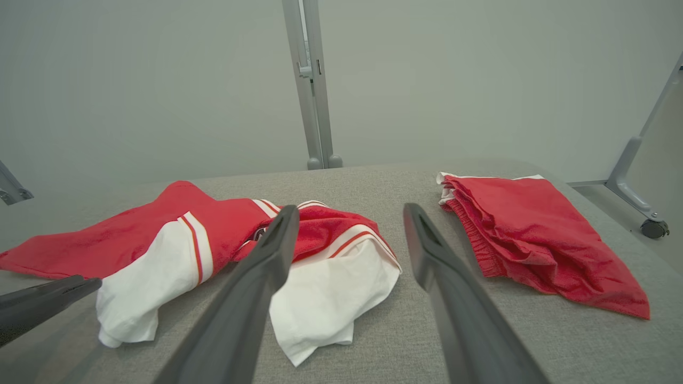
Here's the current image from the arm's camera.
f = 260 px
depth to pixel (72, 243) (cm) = 30.2
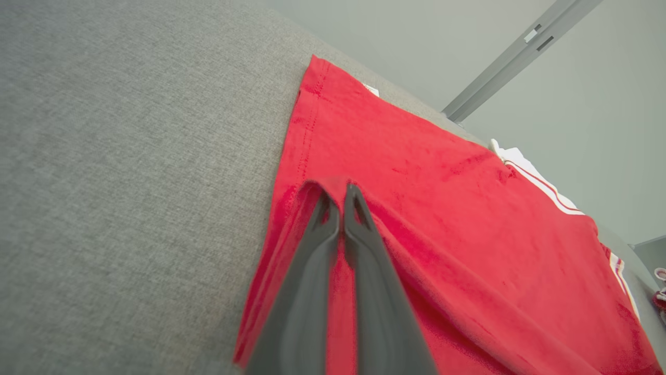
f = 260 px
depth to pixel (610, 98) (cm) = 54.9
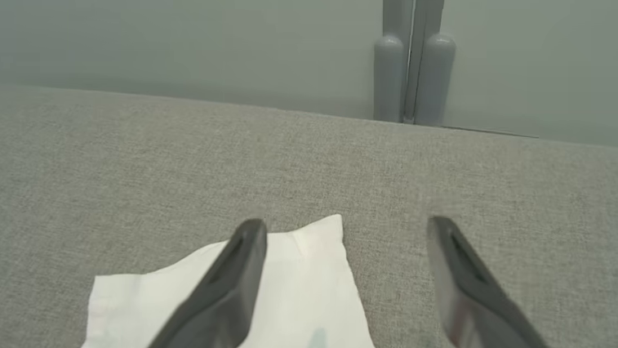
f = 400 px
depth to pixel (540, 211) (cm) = 20.8
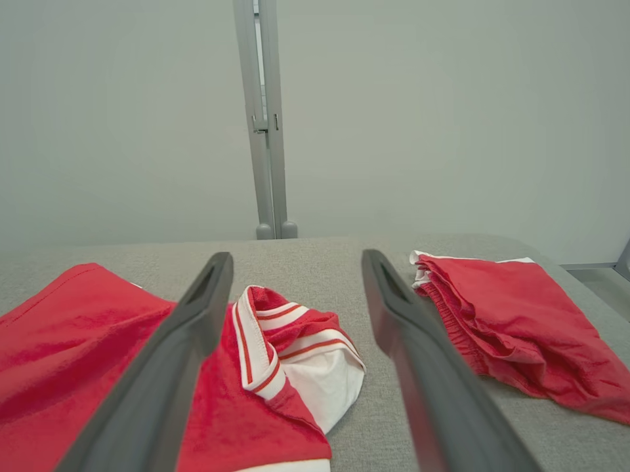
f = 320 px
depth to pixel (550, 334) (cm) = 26.4
